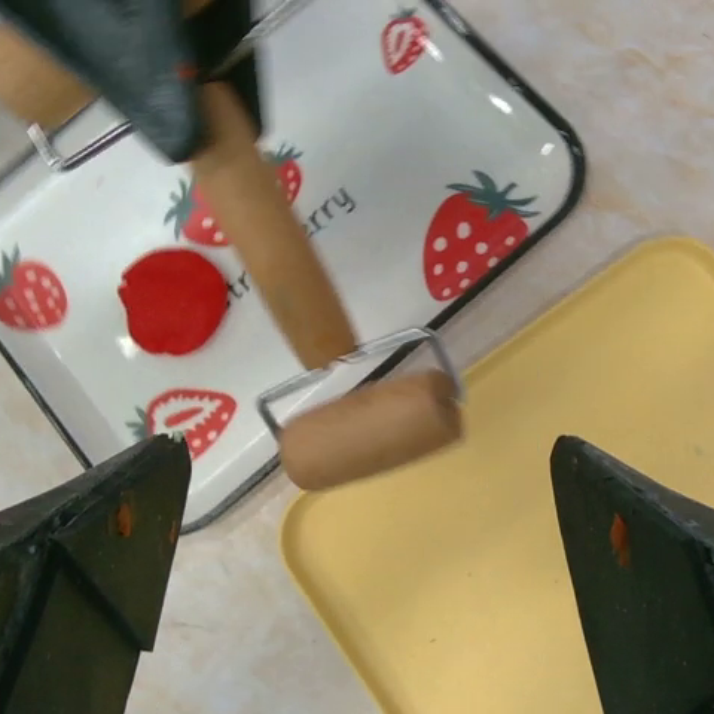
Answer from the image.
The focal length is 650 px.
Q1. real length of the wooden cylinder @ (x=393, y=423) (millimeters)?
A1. 61

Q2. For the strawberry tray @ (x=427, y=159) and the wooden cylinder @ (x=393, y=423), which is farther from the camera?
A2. strawberry tray

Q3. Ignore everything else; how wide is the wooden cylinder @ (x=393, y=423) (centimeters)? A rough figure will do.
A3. 3

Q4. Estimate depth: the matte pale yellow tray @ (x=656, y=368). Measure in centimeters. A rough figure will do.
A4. 37

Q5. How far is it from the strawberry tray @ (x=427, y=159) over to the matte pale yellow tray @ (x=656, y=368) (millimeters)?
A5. 187

